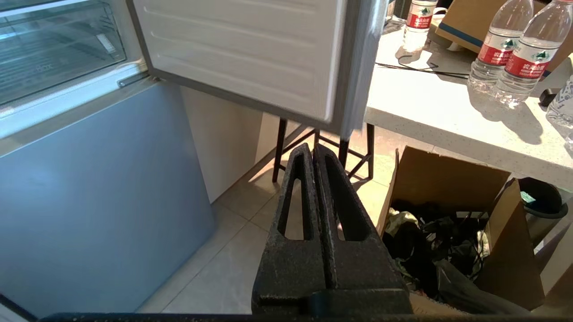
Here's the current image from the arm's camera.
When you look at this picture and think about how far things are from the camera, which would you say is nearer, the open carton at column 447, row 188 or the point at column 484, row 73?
point at column 484, row 73
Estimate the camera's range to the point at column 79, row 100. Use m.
0.714
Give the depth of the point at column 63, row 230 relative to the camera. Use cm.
73.2
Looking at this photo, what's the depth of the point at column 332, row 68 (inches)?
19.0
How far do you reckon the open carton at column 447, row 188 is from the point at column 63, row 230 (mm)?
1295
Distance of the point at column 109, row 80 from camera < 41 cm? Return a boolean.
False
